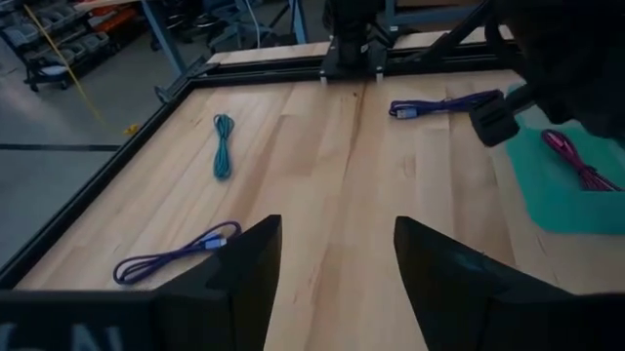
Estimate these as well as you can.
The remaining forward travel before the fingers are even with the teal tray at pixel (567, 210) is one hundred sixty-seven millimetres.
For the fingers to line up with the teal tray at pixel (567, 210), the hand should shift two hundred twenty-four millimetres to the right.
